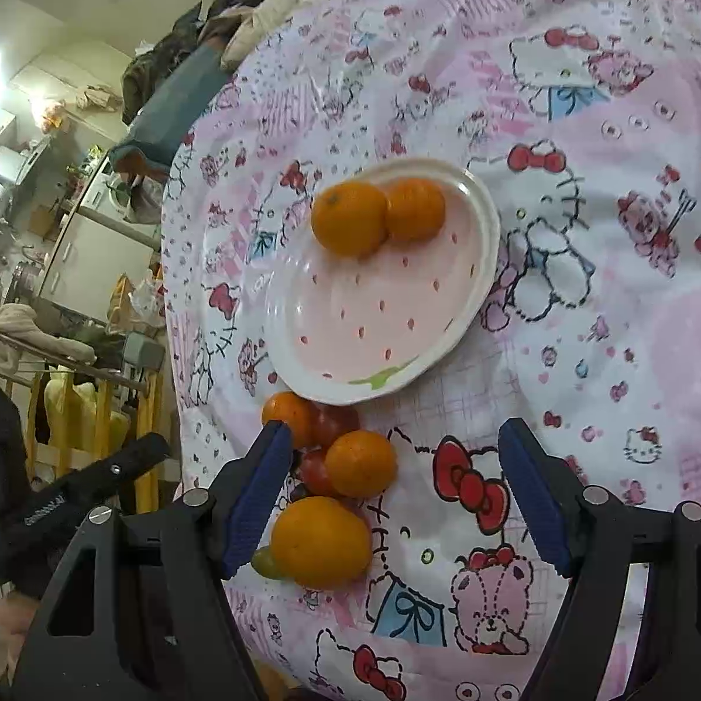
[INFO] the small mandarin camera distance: 24 cm
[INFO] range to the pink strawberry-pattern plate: 27 cm
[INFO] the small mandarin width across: 4 cm
